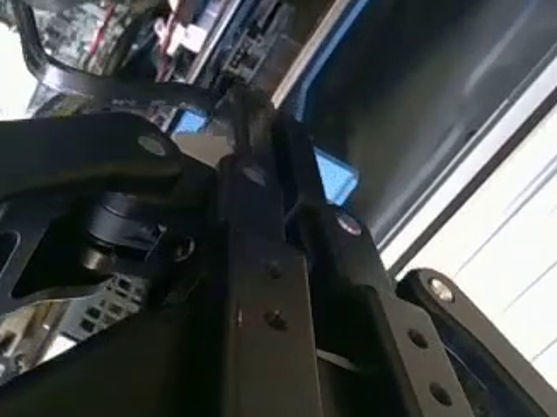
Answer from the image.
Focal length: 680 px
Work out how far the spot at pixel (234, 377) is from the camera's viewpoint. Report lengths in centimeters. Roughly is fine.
Approximately 7 cm.
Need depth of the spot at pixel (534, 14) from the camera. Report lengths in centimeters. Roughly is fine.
The depth is 18 cm.
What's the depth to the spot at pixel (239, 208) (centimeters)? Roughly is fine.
11 cm or so.
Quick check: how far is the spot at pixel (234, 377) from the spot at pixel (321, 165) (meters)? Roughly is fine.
My estimate is 0.12 m.
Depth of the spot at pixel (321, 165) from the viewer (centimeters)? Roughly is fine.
It's roughly 18 cm from the lens.
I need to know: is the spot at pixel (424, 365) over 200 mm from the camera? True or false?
false
